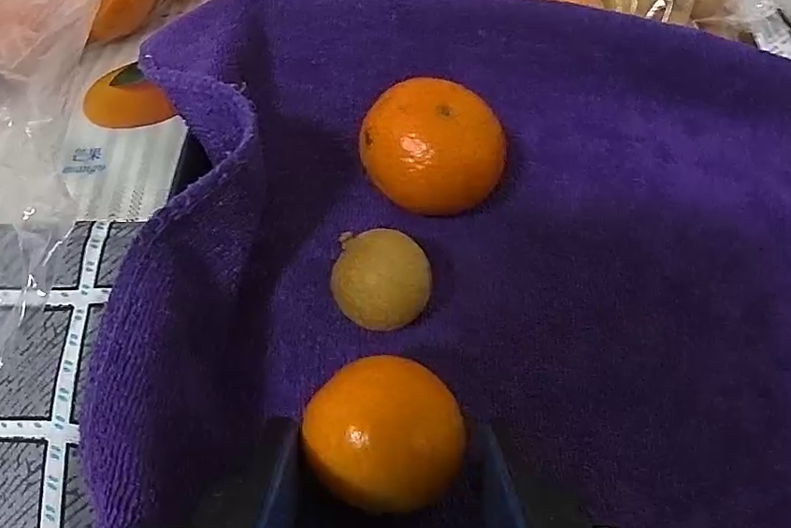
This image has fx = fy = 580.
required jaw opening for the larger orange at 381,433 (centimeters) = 3.2
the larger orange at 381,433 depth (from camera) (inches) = 4.2
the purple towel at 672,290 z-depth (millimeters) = 163
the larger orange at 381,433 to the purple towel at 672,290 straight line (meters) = 0.108
